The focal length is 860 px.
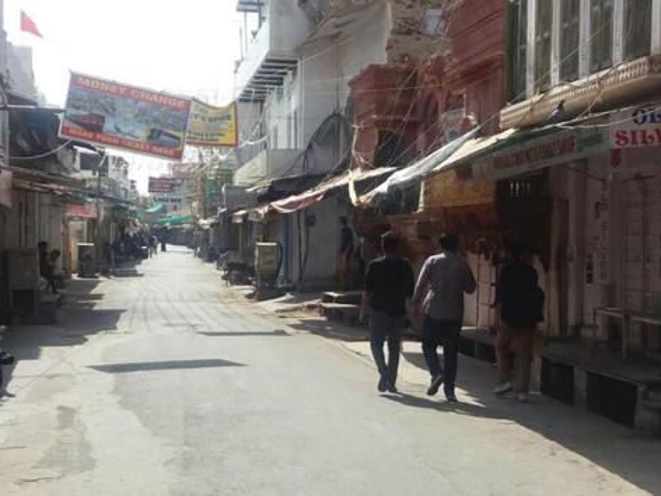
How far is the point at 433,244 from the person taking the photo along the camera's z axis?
16.4 m

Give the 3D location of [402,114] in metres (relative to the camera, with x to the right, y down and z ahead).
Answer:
(1.70, -3.16, 20.48)

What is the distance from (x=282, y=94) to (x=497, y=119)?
70.1 ft

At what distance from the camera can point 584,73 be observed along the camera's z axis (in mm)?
9906

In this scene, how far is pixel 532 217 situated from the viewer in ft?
40.6

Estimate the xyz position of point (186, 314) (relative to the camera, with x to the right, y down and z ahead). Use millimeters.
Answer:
(-3588, 1663, 21464)

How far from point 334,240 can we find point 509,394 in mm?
17817

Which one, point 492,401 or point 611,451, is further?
point 492,401

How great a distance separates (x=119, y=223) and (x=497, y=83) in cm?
4915

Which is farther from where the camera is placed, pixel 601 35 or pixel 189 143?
pixel 189 143

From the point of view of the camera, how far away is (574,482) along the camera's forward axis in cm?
645

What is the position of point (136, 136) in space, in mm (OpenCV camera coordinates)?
(-4595, -2638, 20302)

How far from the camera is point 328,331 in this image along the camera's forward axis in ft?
58.8

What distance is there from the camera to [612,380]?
9.00m

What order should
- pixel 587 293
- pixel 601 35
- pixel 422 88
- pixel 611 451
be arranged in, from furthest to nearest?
1. pixel 422 88
2. pixel 587 293
3. pixel 601 35
4. pixel 611 451

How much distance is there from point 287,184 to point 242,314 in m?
5.53

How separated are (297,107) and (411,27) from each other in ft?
26.6

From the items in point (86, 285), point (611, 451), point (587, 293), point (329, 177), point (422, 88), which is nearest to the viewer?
point (611, 451)

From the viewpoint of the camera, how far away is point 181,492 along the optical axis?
19.4 feet

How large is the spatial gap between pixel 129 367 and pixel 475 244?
5.76 metres

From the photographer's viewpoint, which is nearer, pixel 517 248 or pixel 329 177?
pixel 517 248

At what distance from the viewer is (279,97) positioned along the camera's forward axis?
34.4 metres

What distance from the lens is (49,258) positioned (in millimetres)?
24416
